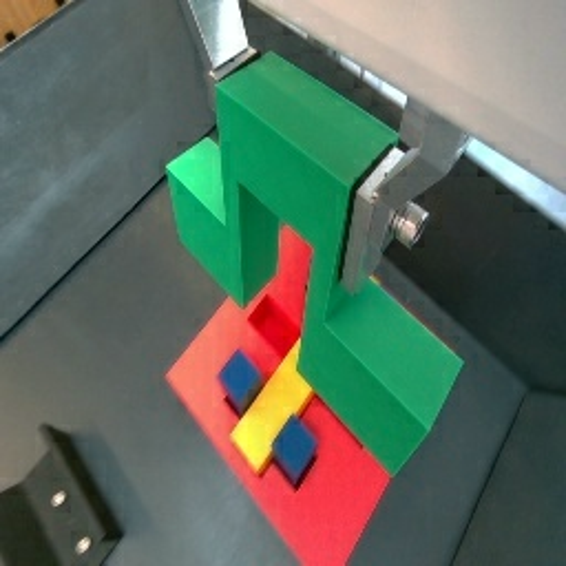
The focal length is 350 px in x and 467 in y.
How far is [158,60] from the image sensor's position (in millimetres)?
531

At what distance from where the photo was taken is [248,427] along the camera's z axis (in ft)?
1.10

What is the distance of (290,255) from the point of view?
0.43 meters

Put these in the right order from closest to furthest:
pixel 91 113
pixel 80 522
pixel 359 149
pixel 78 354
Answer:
pixel 359 149 < pixel 80 522 < pixel 78 354 < pixel 91 113

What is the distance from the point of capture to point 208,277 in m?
0.49

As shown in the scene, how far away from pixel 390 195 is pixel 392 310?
0.196 ft

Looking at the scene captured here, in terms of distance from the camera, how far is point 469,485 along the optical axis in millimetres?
383

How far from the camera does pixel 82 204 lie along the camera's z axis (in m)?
0.49

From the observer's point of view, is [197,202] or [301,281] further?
[301,281]

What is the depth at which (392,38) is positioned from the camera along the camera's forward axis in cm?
7.0

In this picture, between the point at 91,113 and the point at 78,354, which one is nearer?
the point at 78,354

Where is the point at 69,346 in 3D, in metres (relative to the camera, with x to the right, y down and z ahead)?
(-0.277, 0.064, 0.457)

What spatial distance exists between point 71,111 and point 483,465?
62.9cm

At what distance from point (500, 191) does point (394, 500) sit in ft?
0.88

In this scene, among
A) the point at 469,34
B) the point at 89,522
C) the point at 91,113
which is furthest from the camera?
the point at 91,113

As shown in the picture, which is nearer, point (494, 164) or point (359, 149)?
point (359, 149)

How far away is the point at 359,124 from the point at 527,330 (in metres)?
0.37

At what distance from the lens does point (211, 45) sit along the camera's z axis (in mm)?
131

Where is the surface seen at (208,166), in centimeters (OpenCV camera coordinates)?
(-3.8, -4.9, 19.4)

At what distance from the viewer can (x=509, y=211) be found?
33.8cm

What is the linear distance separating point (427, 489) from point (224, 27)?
0.40 metres

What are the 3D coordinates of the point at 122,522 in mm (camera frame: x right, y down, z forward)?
(-172, 201, 381)

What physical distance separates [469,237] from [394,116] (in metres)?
0.13
